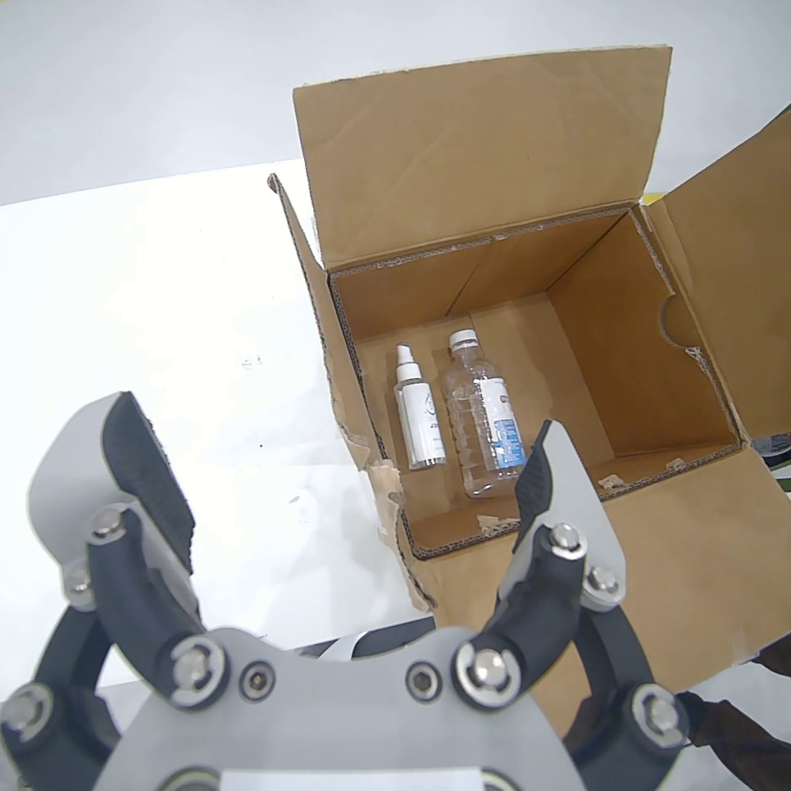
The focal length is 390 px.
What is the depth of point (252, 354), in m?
0.466
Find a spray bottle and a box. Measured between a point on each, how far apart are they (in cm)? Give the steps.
Spray bottle: pixel (418, 420), depth: about 41.5 cm
Box: pixel (656, 542), depth: about 26.6 cm
Offset across the image: about 16.4 cm
Depth offset = 41.5 - 26.6 = 14.9 cm
Total distance = sqrt(offset across the image^2 + depth offset^2) = sqrt(16.4^2 + 14.9^2) = 22.2 cm
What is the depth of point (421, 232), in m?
0.319
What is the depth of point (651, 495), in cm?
28.7
